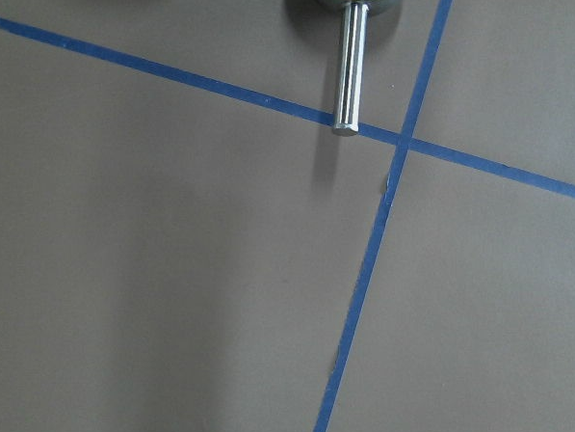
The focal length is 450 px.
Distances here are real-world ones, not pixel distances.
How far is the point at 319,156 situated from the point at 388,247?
96 mm

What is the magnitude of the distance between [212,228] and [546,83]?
0.307 metres

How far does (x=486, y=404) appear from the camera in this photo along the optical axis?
0.378 m

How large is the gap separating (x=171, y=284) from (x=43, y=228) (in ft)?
0.371

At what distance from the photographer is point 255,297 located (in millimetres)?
369

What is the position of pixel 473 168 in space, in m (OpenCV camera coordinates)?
(0.157, -0.040, 0.375)

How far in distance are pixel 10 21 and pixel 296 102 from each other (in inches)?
9.42

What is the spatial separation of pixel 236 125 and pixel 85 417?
270mm

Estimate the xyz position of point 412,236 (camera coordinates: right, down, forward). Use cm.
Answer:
(10.5, 1.7, 37.4)

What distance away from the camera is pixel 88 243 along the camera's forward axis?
1.193 feet

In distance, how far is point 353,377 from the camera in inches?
14.71

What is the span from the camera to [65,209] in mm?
363

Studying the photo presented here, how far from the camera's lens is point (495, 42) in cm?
37.4

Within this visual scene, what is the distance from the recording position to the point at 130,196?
1.196ft

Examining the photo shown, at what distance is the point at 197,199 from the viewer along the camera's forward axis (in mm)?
367

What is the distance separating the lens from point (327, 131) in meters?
0.370

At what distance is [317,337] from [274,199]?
0.396ft

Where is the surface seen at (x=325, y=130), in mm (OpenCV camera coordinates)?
(31, -71, 370)
